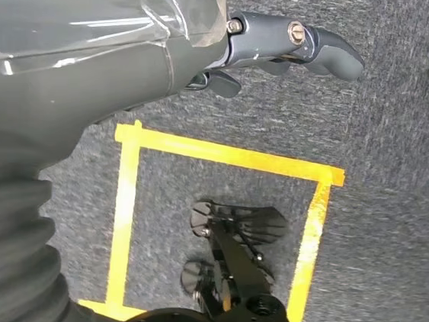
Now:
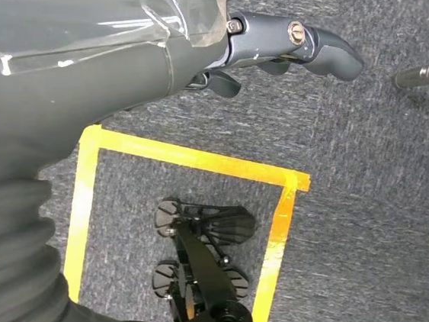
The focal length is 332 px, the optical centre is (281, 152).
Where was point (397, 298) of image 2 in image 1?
out of view
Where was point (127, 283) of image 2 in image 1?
[169, 275]
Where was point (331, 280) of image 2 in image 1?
[366, 274]
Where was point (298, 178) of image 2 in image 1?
[332, 173]
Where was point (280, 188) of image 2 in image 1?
[315, 183]
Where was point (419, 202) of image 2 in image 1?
out of view
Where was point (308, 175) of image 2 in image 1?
[342, 170]
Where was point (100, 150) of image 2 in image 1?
[141, 149]
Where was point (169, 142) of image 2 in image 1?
[206, 140]
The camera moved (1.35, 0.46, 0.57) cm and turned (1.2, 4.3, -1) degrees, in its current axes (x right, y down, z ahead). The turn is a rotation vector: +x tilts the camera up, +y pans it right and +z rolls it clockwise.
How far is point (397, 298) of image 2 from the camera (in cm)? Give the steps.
Match in image 1: out of view, so can't triangulate
Depth: about 56.8 cm
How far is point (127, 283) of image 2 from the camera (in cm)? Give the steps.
Match in image 1: (169, 275)
Lens distortion: small
Without the rotation = (169, 275) rotated by (-1.2, -4.3, 1) degrees = (137, 284)
Parallax in x = 137 - 127 = 10 px
Pixels from centre = 137 - 281 = -144 px
Depth = (focal length * move right - pixels from centre * move ahead) / parallax = (332 * 1.35 - (-144) * 0.57) / 10 = (448.2 - (-82.08)) / 10 = 530.28 / 10 = 53.0 cm
